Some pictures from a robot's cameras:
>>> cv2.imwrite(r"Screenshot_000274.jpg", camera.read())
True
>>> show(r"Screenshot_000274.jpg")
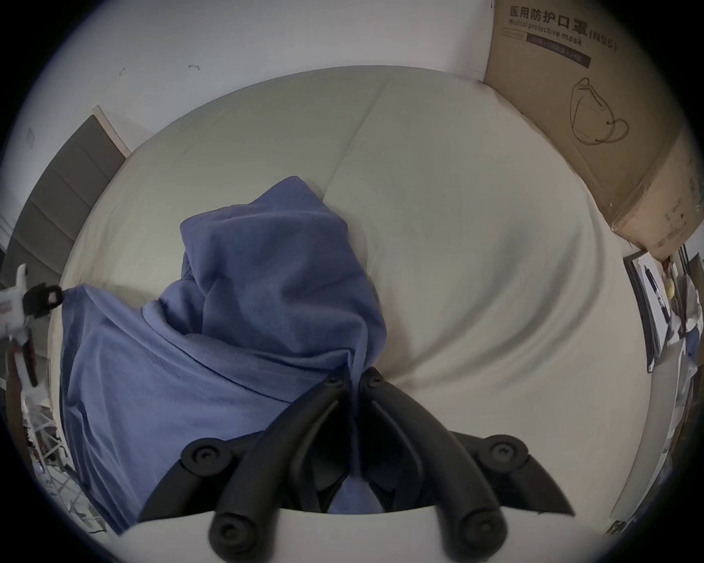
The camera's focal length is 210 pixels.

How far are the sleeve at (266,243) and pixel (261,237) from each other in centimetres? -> 0.5
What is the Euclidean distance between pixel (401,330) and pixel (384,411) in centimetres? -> 4.4
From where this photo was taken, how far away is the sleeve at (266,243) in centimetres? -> 11.3
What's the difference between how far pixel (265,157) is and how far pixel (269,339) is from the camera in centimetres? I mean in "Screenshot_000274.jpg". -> 7.0
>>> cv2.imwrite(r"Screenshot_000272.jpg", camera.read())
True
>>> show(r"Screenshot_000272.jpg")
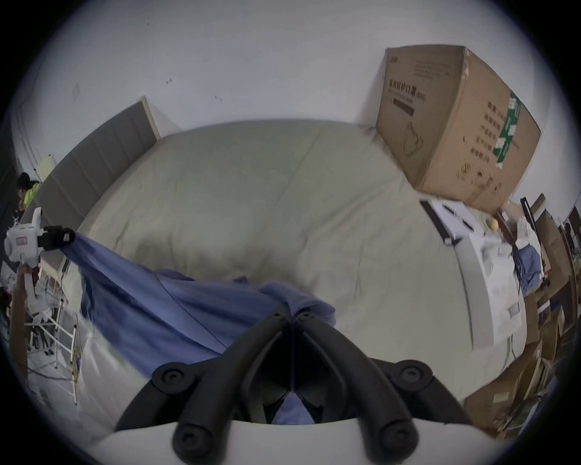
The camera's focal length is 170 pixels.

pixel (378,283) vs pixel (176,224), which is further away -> pixel (176,224)
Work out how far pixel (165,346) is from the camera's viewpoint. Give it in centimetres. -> 18.7
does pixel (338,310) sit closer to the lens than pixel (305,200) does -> yes
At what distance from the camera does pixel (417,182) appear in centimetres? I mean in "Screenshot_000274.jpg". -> 14.5
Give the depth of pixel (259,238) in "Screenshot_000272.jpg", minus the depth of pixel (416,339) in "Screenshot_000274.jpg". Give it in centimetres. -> 24.7
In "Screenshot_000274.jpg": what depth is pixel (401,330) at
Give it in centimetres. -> 10.3
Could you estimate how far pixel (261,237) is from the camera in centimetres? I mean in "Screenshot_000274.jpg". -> 11.2
